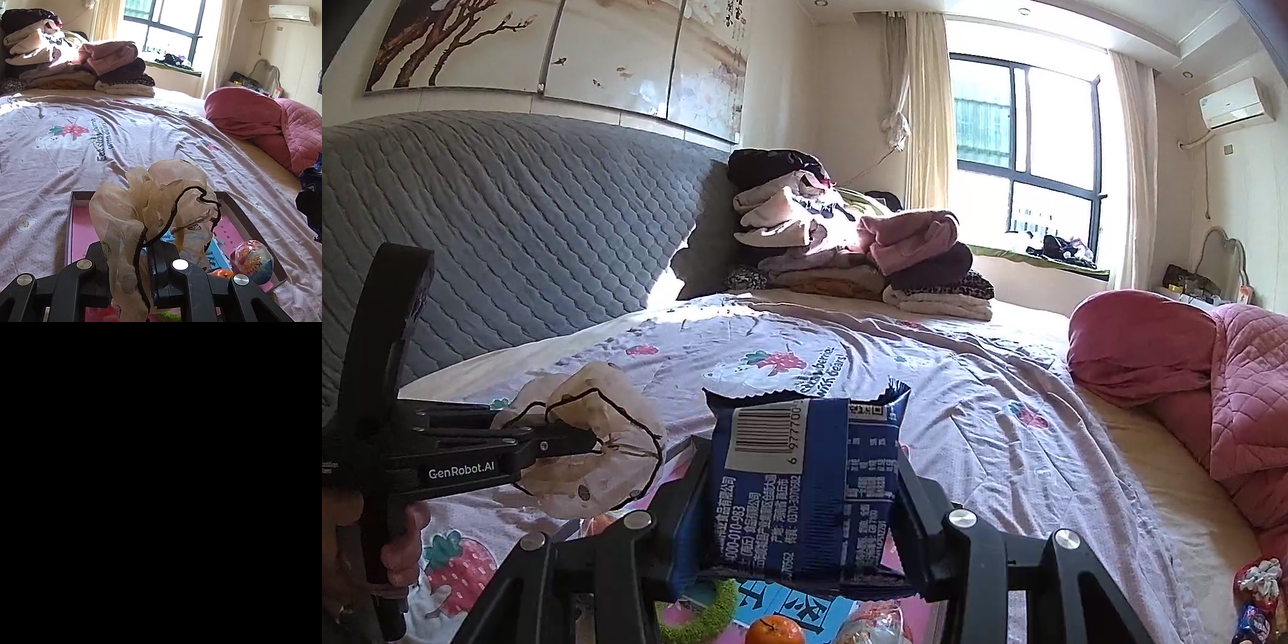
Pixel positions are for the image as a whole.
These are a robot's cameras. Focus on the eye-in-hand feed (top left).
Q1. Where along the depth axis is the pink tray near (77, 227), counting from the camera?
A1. Roughly 0.260m

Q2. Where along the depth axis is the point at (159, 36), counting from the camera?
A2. Roughly 3.013m

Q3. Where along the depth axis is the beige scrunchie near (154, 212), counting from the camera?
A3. Roughly 0.094m

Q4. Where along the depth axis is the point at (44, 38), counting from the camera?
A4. Roughly 0.870m

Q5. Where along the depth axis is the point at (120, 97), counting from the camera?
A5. Roughly 1.041m

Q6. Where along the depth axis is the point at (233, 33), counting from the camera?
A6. Roughly 2.495m

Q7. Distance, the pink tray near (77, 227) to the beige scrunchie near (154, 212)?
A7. Roughly 0.217m

